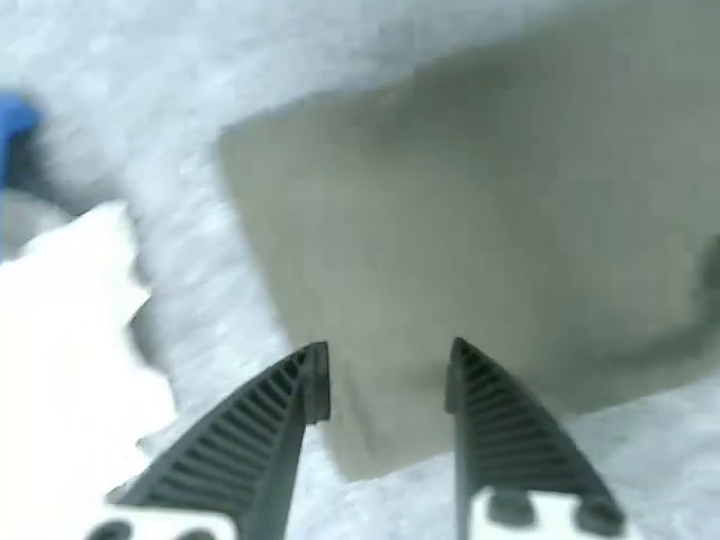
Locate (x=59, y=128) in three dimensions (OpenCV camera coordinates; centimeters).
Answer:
(-10.7, -5.0, 18.9)

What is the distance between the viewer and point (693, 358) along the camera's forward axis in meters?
0.222

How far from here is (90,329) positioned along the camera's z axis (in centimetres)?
19.0

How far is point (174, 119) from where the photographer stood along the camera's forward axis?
188 mm

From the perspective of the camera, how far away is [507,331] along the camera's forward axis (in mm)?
218

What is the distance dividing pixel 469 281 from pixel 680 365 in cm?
10.2

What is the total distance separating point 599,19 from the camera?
0.570 feet

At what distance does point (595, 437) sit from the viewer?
0.240m

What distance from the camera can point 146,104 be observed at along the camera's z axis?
0.186 metres

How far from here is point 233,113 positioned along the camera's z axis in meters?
0.187

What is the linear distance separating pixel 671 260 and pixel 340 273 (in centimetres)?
13.2

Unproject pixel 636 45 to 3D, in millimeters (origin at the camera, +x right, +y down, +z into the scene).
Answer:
(98, -75, 176)

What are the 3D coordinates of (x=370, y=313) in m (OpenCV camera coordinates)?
(0.008, 0.021, 0.217)

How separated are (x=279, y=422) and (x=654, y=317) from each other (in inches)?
7.09

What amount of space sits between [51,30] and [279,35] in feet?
0.257

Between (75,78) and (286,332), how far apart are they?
124mm

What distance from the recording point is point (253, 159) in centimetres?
19.4
